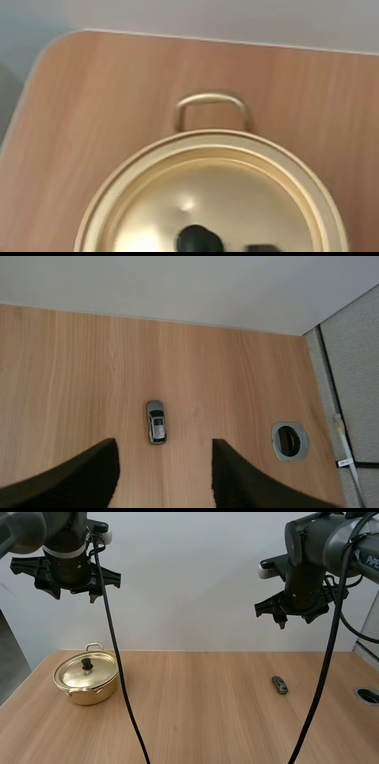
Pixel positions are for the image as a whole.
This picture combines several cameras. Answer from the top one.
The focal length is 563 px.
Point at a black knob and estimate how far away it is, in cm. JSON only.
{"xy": [200, 248], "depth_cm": 32.3}
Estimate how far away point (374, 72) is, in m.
0.452
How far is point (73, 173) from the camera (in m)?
0.478
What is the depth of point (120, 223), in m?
0.375
